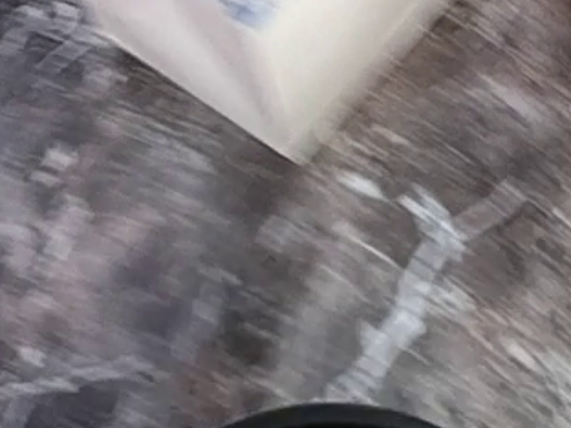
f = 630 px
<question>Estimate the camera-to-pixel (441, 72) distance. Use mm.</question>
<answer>around 322 mm</answer>
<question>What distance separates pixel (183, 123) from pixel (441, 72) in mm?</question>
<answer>around 139 mm</answer>
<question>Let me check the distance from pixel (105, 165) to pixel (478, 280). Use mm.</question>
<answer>around 199 mm</answer>
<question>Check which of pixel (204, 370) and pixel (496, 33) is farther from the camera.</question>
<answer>pixel (496, 33)</answer>
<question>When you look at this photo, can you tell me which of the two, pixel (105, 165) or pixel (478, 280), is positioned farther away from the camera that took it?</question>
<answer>pixel (105, 165)</answer>
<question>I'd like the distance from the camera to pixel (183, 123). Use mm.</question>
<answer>around 329 mm</answer>
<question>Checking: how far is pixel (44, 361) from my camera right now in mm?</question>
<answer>around 289 mm</answer>
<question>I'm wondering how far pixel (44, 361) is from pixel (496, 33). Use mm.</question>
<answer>around 295 mm</answer>
